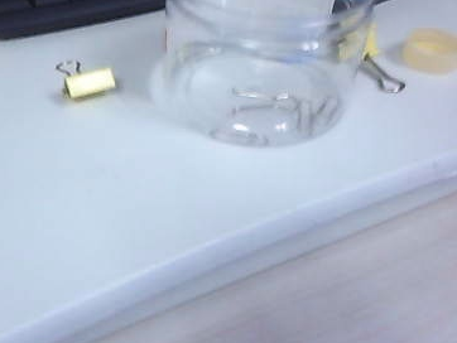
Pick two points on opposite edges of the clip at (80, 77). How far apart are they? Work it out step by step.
Actual size: about 2.5 cm
Opposite edges: (64, 82), (110, 70)
Apparent size = sqrt((110 - 64)^2 + (82 - 70)^2) = 48 px
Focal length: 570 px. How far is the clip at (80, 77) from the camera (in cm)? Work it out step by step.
Depth = focal length * actual size / apparent size = 570 * 2.5 / 48 = 29.7 cm
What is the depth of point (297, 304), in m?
0.279
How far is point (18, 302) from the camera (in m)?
0.211
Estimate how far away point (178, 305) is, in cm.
27.9
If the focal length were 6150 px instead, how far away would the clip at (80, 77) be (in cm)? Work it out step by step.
Depth = focal length * actual size / apparent size = 6150 * 2.5 / 48 = 320.3 cm
